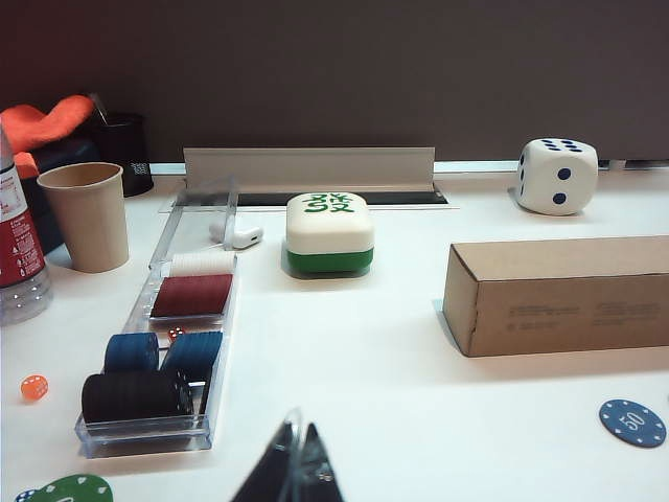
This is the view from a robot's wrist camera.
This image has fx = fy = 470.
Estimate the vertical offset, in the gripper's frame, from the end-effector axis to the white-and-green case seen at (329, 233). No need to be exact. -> Down: 5in.
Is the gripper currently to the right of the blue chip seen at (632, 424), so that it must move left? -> No.
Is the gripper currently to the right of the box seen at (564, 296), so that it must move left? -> No.
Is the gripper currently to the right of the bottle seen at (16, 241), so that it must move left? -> Yes.
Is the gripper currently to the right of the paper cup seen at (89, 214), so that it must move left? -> Yes.
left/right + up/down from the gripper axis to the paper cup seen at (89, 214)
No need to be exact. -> Left: 9in, down: 4in.
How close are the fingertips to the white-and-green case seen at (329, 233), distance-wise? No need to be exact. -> About 14in.
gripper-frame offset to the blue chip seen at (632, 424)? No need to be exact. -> Right: 8in, down: 7in, forward: 6in.
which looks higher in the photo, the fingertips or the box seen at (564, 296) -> The box seen at (564, 296).
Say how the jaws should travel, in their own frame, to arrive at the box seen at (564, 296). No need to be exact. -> Right: 7in, down: 5in, forward: 9in.
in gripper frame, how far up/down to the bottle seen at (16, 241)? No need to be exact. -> Down: 4in.
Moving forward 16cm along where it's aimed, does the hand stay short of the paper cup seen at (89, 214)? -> Yes.
